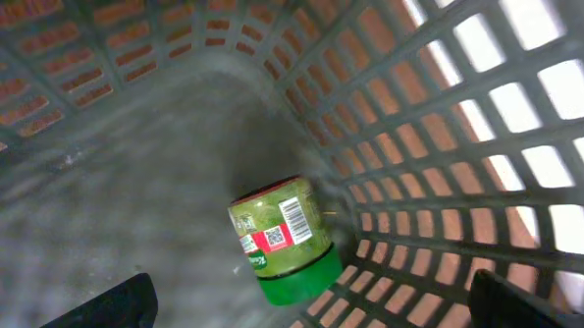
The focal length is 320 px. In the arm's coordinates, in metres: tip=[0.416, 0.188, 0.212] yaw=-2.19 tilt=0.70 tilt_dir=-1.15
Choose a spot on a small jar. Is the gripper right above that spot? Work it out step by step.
Small jar: at (280, 236)
Where the gripper would land: (224, 244)
Gap right in the picture ≈ 0.027 m
Gap up in the picture ≈ 0.009 m
Picture right, in the arm's axes = (cos(yaw), sin(yaw)) = (cos(-2.19), sin(-2.19)) = (-0.580, -0.814)
Picture up, in the arm's axes = (-sin(yaw), cos(yaw)) = (0.814, -0.580)
Move = gap right · picture right + gap up · picture up = 0.027 · (-0.580, -0.814) + 0.009 · (0.814, -0.580) = (-0.008, -0.027) m
Goal = tip + move = (0.416, 0.188) + (-0.008, -0.027) = (0.408, 0.161) m
Distance to move = √((-0.008)² + (-0.027)²) = 0.028 m
Lined up (within 0.02 m)? 0.028 ≥ 0.02, so no
